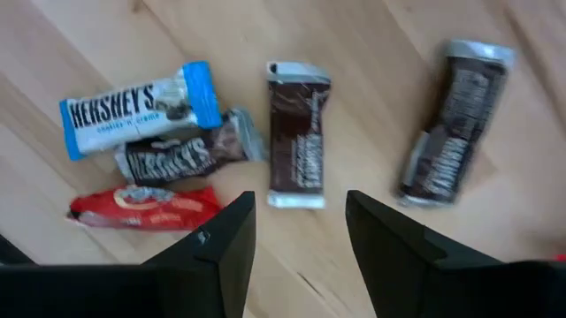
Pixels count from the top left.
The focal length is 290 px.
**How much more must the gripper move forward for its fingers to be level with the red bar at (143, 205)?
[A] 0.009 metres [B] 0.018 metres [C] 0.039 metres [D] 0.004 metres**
C

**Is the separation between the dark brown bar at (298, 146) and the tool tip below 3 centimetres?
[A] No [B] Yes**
A

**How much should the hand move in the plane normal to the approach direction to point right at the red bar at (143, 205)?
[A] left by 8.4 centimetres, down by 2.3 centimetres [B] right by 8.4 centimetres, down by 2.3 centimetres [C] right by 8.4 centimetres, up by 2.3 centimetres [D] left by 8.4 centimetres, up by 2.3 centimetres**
A

